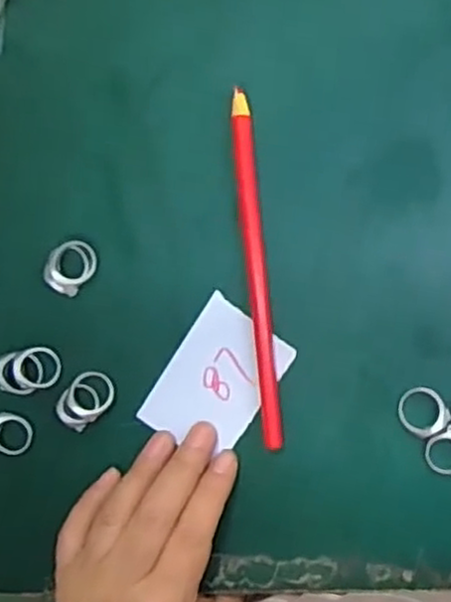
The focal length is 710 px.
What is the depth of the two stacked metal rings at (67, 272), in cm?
35.6
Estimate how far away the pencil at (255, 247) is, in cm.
34.3
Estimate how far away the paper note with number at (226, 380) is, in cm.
35.5
